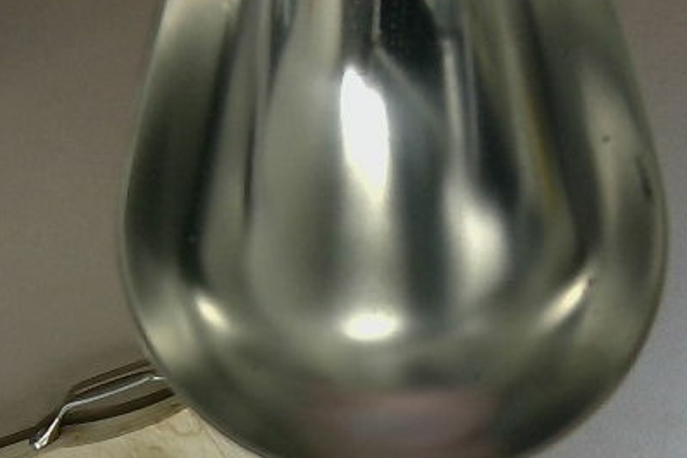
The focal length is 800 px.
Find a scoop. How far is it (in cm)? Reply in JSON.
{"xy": [395, 209], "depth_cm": 10.1}
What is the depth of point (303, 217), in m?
0.102
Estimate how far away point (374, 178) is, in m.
0.100
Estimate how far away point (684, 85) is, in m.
0.304
